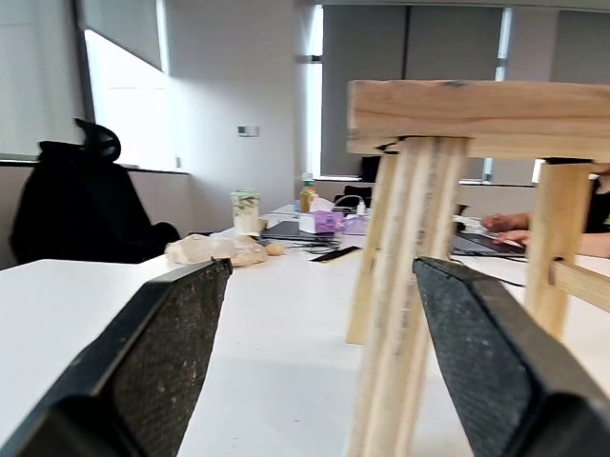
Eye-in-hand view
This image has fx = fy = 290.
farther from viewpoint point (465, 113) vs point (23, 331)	Point (23, 331)
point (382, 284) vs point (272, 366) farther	Point (272, 366)
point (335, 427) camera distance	214 mm
